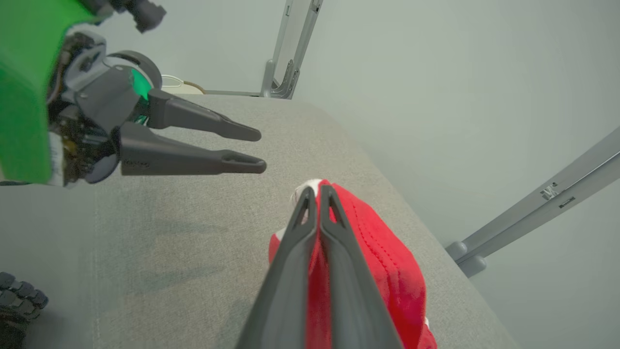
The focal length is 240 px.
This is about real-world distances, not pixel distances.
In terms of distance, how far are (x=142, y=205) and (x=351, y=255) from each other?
12.24 inches

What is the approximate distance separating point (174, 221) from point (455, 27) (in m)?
0.71

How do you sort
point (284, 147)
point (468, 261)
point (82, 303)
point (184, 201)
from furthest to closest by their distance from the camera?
1. point (468, 261)
2. point (284, 147)
3. point (184, 201)
4. point (82, 303)

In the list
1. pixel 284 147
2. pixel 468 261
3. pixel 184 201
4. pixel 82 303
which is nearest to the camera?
pixel 82 303

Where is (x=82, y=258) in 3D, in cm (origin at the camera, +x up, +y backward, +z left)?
(-9.1, -24.0, 24.0)

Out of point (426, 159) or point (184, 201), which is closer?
point (184, 201)

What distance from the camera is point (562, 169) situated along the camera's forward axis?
457mm

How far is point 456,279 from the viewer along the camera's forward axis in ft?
1.20

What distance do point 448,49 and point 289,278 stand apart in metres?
0.71

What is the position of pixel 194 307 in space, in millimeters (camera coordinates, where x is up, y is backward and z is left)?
(-132, -229, 113)

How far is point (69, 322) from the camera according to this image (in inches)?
8.02

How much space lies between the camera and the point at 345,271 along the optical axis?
6.4cm

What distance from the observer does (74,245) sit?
9.71 inches

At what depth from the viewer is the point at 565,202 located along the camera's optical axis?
46.0 centimetres

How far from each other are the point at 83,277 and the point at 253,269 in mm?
169

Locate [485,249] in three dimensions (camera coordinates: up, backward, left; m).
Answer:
(-0.194, -0.588, -0.440)

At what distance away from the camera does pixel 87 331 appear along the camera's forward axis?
0.20 metres

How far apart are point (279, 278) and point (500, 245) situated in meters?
0.70

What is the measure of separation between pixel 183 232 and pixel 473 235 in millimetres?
661

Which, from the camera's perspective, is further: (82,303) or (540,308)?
(540,308)

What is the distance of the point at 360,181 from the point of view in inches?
17.82

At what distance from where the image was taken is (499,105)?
524 millimetres

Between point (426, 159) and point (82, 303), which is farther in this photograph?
point (426, 159)
